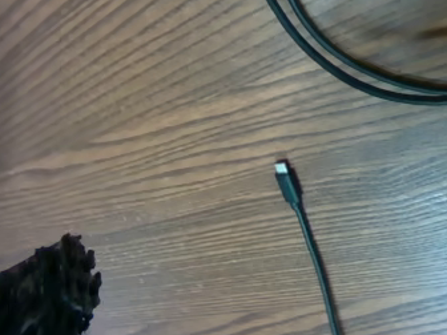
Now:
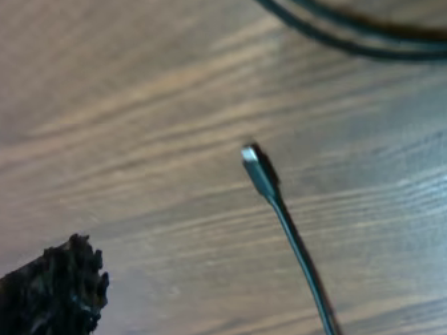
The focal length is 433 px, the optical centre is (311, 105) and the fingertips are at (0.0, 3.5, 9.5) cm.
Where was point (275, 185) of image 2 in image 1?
[299, 195]
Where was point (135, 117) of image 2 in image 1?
[188, 133]
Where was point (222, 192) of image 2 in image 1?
[253, 199]
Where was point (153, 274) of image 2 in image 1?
[181, 270]
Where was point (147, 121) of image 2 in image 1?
[197, 137]
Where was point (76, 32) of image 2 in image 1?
[150, 61]
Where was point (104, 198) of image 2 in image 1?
[150, 200]
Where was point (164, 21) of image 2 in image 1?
[224, 59]
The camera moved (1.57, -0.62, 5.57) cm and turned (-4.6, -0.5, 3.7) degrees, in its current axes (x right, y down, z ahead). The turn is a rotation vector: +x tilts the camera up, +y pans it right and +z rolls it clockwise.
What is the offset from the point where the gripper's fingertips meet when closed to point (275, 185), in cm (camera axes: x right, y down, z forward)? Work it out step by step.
In image 1: (299, 195)
Lens distortion: small
Corrected for the turn = (299, 195) rotated by (4.6, 0.5, -3.7) degrees = (308, 160)
Shift in x = 308 − 275 = 33 px
Pixels from centre = 308 − 311 = -3 px
Depth = (focal length × move right − pixels from centre × move ahead) / shift = (433 × 1.57 − (-3) × 5.57) / 33 = (679.81 − (-16.71)) / 33 = 696.52 / 33 = 21.1 cm
Right of the camera = (x − centre x) × depth / focal length = (275 − 311) × 21.1 / 433 = -1.8 cm
Down from the camera = (y − centre y) × depth / focal length = (185 − 105) × 21.1 / 433 = 3.9 cm
Offset = (right, down, depth) − fingertips = (-1.8, 3.9, 21.1) − (0.0, 3.5, 9.5) = (-1.8, 0.4, 11.6) cm
Would the fingertips close on that exact spot? no
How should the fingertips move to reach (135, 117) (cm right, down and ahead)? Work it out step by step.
In image 1: (188, 133)
Lens distortion: small
Corrected for the turn = (188, 133) rotated by (4.6, 0.5, -3.7) degrees = (193, 106)
Shift in x = 193 − 135 = 58 px
Pixels from centre = 193 − 311 = -118 px
Depth = (focal length × move right − pixels from centre × move ahead) / shift = (433 × 1.57 − (-118) × 5.57) / 58 = (679.81 − (-657.26)) / 58 = 1337.07 / 58 = 23.1 cm
Right of the camera = (x − centre x) × depth / focal length = (135 − 311) × 23.1 / 433 = -9.4 cm
Down from the camera = (y − centre y) × depth / focal length = (117 − 105) × 23.1 / 433 = 0.6 cm
Offset = (right, down, depth) − fingertips = (-9.4, 0.6, 23.1) − (0.0, 3.5, 9.5) = (-9.4, -2.9, 13.6) cm
Would the fingertips close on that exact spot? no
